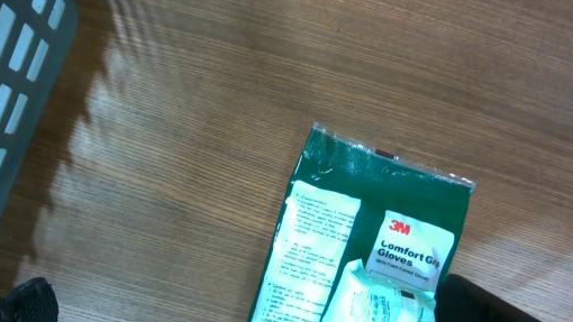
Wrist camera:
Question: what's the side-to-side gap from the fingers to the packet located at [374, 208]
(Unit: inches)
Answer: 3.8 right

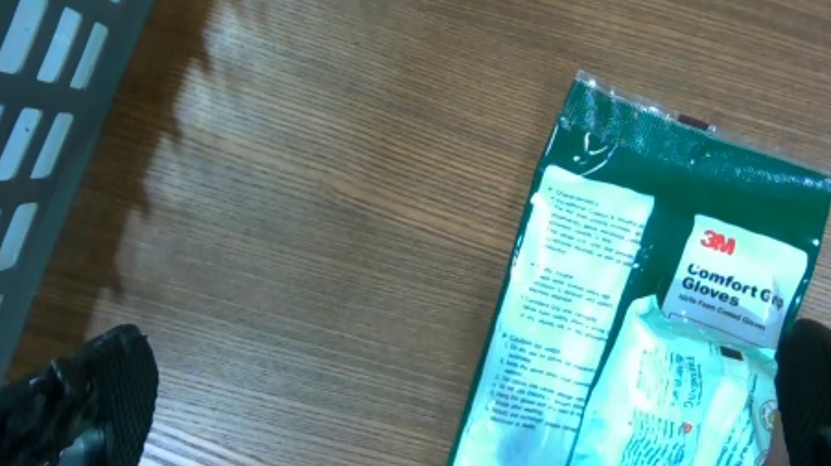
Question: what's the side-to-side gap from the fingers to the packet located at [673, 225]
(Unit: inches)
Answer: 3.7 right

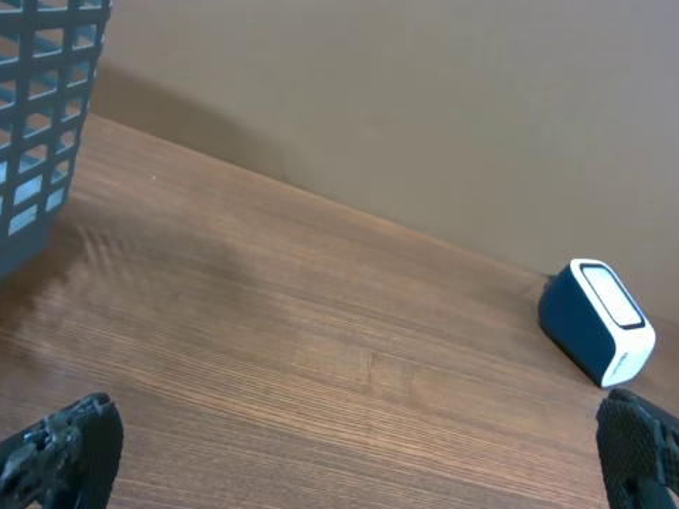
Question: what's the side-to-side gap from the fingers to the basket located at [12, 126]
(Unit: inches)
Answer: 7.0 left

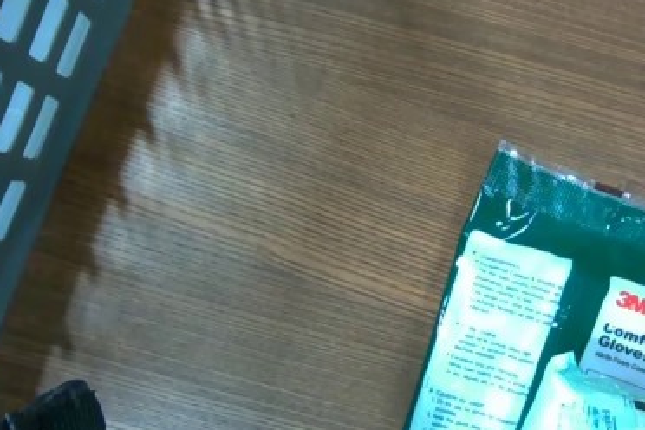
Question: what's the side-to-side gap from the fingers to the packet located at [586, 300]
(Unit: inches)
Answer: 3.6 right

